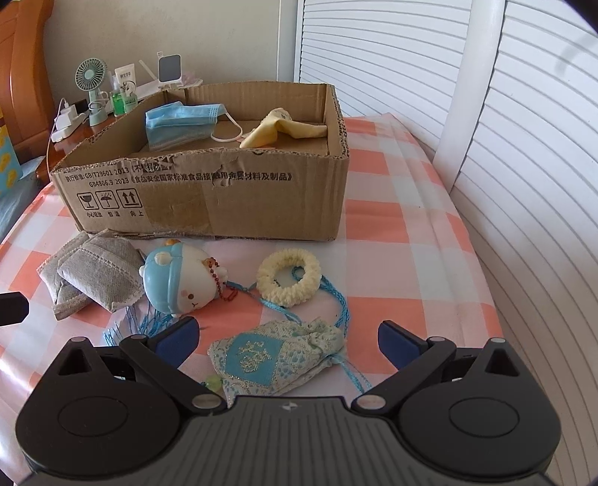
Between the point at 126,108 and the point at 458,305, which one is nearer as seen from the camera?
the point at 458,305

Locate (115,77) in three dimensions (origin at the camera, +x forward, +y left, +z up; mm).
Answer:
(536, 480, 490)

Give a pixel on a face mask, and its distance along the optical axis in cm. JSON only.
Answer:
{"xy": [179, 123], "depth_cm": 28.1}

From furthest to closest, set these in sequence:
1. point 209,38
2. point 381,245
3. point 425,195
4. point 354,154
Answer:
point 209,38 > point 354,154 > point 425,195 > point 381,245

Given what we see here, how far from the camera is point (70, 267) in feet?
0.550

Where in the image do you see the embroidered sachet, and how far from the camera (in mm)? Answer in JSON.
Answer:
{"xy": [277, 357], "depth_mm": 138}

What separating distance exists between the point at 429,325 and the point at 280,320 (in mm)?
102

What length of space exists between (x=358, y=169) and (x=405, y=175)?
58 mm

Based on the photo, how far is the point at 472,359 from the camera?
0.078m

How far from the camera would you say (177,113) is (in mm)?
273

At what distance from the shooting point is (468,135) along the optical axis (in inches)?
10.77

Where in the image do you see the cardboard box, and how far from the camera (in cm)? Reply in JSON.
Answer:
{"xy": [243, 202], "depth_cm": 19.1}

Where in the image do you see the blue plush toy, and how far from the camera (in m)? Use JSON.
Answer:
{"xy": [176, 284], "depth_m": 0.150}

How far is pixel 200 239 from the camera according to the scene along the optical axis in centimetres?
22.2

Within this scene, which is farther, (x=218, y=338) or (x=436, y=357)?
(x=218, y=338)

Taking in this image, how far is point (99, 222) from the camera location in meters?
0.211

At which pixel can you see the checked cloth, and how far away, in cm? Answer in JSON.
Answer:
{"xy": [392, 239], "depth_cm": 22.5}

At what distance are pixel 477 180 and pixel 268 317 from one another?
0.303 m

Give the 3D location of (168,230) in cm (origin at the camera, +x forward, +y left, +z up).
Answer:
(21.5, 10.1, 2.1)

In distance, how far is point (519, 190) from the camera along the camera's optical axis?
22.4 cm

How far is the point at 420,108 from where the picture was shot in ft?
1.264

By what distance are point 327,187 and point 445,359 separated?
5.22 inches
